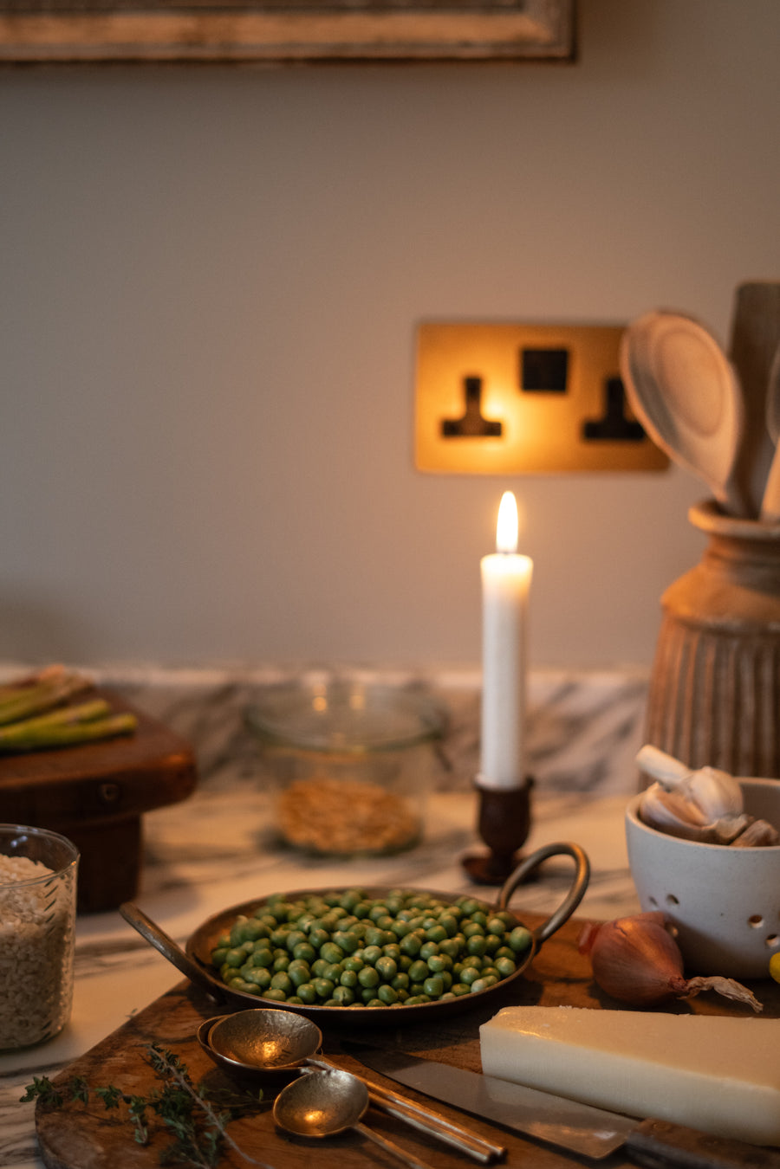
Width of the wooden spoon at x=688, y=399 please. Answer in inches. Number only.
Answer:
2.0
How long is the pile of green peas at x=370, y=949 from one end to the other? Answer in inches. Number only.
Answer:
5.0
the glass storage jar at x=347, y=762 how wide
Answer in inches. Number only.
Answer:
4.1
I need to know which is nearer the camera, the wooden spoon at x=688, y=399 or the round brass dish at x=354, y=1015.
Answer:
round brass dish
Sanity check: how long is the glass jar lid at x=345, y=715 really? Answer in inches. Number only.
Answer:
4.1
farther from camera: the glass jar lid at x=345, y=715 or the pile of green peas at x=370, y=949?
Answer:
glass jar lid
